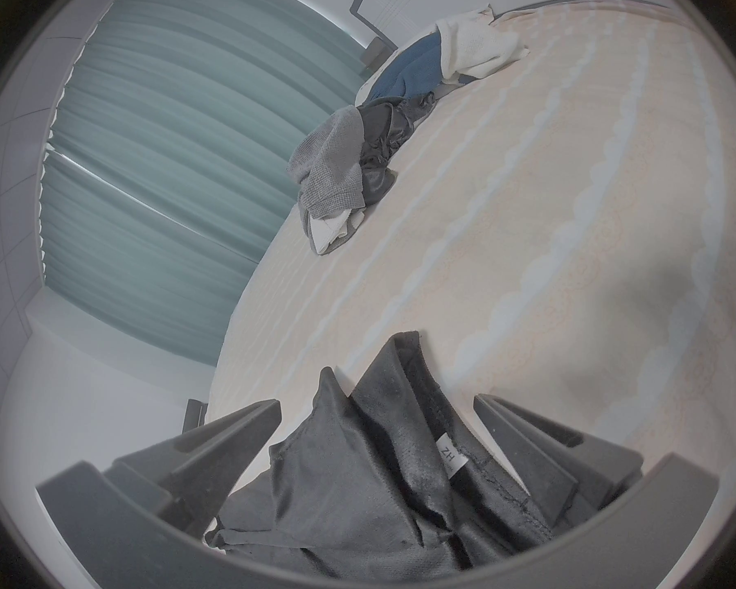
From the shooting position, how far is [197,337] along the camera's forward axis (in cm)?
182.4

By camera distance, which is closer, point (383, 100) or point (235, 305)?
point (383, 100)

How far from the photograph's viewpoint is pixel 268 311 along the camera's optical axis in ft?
1.659

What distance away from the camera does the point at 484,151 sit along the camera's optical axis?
165mm

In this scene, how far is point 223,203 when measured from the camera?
1264 millimetres

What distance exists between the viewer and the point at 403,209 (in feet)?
0.752

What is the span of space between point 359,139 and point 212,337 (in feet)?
7.771

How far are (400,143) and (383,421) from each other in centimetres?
40.0

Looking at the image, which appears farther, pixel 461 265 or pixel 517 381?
pixel 461 265

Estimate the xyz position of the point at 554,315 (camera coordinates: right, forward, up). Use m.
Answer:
(0.093, 0.083, -0.010)

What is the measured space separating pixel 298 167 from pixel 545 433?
1.343 feet

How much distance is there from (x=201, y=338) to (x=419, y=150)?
2494 millimetres

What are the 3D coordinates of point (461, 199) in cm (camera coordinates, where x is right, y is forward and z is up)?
(8.1, 16.6, 8.3)

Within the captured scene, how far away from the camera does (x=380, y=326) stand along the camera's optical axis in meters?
0.179

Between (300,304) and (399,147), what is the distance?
0.324m

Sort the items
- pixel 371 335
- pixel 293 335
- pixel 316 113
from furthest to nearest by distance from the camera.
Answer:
1. pixel 316 113
2. pixel 293 335
3. pixel 371 335

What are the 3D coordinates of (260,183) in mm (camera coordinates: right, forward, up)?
(-744, 1269, 766)

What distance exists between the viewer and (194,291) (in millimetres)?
1550

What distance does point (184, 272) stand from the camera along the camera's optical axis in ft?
4.695

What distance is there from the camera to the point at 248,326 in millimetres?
662

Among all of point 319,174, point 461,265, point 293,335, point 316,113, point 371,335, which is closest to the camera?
point 461,265

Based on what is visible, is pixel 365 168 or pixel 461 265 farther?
pixel 365 168

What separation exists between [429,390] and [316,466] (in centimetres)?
13.6
